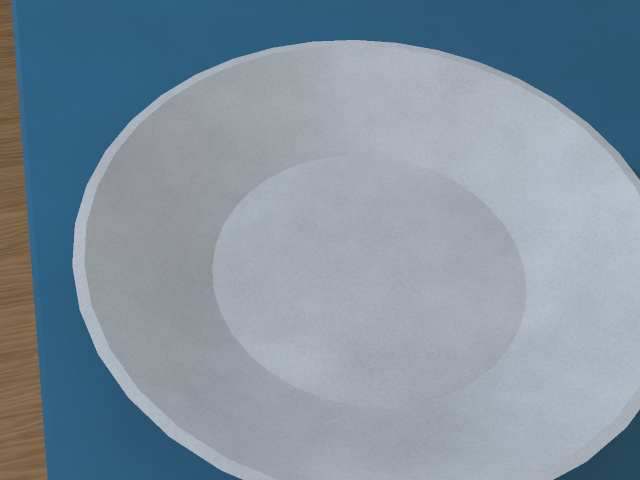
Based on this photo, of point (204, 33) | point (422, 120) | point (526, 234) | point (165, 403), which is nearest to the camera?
point (165, 403)

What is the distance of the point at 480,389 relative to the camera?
0.707ft

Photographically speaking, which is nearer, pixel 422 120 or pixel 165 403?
pixel 165 403

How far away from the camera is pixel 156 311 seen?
21.6 centimetres

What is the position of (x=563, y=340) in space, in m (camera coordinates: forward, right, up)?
(0.222, 0.065, -0.027)

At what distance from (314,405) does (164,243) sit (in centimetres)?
6.4

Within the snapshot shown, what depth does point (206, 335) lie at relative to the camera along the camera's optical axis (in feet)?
0.72

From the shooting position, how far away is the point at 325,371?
8.59 inches

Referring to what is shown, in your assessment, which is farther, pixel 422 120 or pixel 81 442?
pixel 422 120

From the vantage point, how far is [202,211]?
247 millimetres

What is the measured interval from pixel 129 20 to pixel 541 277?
18.4cm

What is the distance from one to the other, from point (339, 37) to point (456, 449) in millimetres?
178

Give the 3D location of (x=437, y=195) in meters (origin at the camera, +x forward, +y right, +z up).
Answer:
(0.261, 0.037, 0.014)

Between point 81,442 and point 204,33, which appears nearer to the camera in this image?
point 81,442

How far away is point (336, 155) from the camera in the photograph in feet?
0.89

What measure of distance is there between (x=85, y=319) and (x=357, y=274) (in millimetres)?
78

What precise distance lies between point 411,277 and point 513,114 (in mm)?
68

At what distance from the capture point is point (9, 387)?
1.13 metres

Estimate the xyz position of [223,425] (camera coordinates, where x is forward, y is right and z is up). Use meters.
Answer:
(0.192, -0.022, -0.043)

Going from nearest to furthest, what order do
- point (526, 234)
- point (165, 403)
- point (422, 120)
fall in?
point (165, 403) → point (526, 234) → point (422, 120)

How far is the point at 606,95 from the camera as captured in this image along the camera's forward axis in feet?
0.99

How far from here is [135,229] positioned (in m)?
0.23

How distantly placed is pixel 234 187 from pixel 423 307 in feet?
0.23
